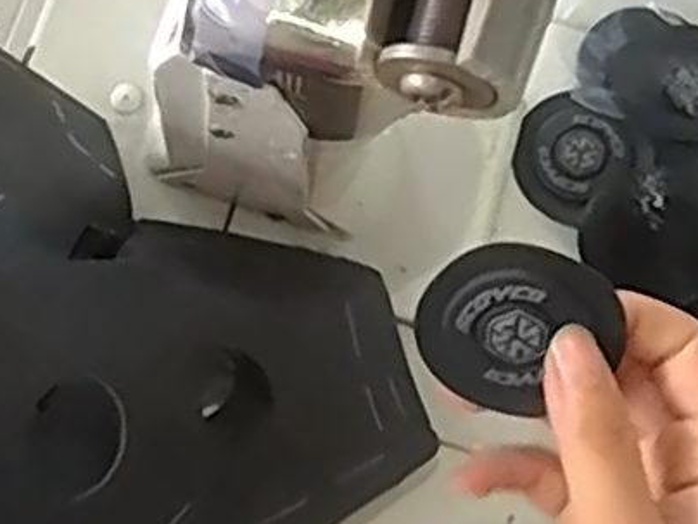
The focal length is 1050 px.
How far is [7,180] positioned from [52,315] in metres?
0.04

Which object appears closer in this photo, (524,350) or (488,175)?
(524,350)

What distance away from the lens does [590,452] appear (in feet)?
0.86

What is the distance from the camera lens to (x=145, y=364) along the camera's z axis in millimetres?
347

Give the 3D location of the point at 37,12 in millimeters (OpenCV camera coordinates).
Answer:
(-128, -102, 414)

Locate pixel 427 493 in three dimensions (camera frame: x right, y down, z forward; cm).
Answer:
(2.9, 8.6, 40.7)

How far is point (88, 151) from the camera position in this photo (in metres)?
0.37

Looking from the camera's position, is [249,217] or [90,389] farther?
[249,217]

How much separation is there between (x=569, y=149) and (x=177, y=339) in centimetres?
17.5

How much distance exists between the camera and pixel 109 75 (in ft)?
1.36

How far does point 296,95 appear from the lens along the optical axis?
26.7 cm

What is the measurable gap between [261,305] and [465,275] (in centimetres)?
10.9

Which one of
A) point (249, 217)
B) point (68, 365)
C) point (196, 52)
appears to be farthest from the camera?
point (249, 217)

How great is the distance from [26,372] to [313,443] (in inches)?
4.39

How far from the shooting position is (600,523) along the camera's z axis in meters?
0.26

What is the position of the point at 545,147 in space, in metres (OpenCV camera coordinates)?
(0.078, -0.046, 0.424)

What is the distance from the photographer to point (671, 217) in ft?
1.36

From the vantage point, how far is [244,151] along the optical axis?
31.7 centimetres

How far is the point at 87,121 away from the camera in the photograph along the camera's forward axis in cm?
38.6

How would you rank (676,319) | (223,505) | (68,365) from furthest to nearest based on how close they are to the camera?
(223,505), (68,365), (676,319)

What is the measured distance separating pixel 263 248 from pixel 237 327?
0.03 metres

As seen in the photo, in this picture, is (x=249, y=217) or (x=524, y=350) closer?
(x=524, y=350)

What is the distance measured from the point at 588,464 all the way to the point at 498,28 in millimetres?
179
